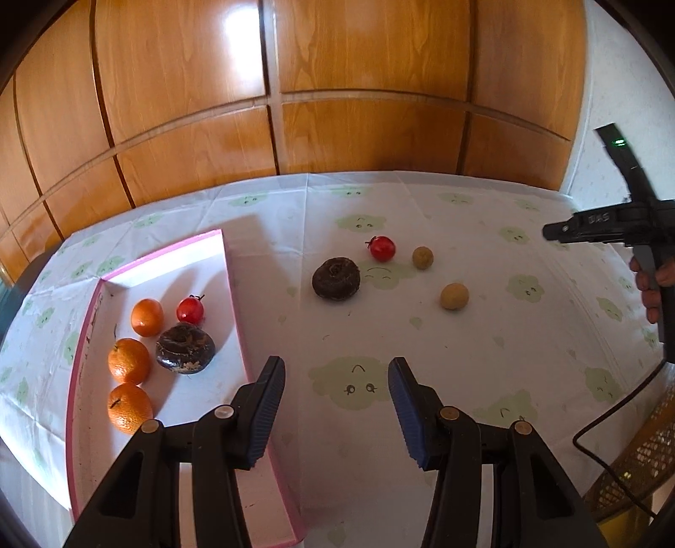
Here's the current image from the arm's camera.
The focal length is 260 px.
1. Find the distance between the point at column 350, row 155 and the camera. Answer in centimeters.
About 45.3 centimetres
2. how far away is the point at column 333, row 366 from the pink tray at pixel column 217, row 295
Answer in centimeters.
About 13.4 centimetres
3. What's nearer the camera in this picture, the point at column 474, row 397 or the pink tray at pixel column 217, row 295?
The point at column 474, row 397
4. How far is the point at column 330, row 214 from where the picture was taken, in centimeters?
About 34.2 centimetres
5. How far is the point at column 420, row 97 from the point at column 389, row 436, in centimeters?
About 52.5 centimetres
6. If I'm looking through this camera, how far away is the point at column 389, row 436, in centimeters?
About 15.1 centimetres
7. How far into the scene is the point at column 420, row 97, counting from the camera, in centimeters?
About 36.4 centimetres
